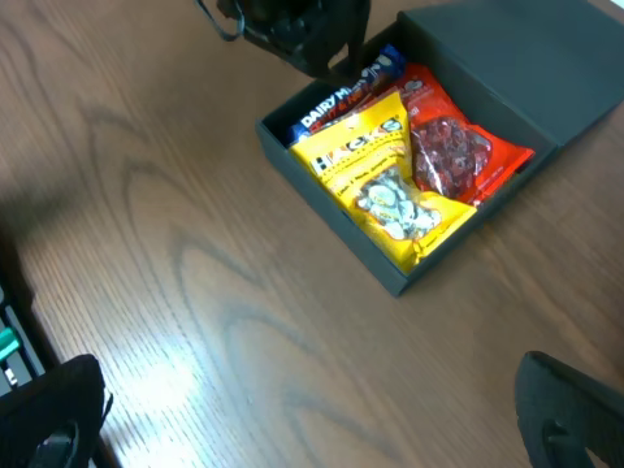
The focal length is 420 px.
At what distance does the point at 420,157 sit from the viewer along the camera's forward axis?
39.1cm

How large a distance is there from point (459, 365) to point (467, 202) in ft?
0.49

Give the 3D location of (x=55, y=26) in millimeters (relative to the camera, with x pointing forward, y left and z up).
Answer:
(551, 344, 278)

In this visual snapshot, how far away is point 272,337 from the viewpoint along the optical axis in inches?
15.89

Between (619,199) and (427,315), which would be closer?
(427,315)

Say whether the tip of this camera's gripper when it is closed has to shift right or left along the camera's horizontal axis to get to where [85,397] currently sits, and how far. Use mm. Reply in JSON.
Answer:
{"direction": "left", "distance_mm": 46}

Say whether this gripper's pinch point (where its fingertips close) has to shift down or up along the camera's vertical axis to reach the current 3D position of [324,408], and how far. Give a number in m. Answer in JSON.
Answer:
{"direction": "down", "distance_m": 0.123}

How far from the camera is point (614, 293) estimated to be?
39.8 cm

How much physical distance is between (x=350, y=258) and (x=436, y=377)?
13.5cm

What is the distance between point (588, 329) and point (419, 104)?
260mm

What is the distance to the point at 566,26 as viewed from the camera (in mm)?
499

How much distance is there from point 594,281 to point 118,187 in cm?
49.8

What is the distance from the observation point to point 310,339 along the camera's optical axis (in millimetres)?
401

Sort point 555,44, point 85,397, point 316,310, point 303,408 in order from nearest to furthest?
point 85,397 < point 303,408 < point 316,310 < point 555,44

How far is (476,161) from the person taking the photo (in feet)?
1.27

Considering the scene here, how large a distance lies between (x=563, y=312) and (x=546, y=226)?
85 mm

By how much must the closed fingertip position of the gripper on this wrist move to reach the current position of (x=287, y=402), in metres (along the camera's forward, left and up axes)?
(0.289, 0.020, -0.119)

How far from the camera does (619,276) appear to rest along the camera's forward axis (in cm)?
40.3

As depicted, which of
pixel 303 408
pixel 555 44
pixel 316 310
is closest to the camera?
pixel 303 408

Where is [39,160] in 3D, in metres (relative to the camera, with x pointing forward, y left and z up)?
(0.484, 0.320, 0.086)

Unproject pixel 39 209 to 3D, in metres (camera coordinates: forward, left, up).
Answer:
(0.463, 0.306, 0.027)

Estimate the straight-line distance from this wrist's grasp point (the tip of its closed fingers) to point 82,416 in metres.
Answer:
0.05

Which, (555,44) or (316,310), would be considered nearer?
(316,310)

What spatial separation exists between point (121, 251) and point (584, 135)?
508 mm

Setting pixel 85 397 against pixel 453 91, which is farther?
pixel 453 91

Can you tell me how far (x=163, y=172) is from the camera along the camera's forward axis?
0.47 meters

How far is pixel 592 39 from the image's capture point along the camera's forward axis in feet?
1.61
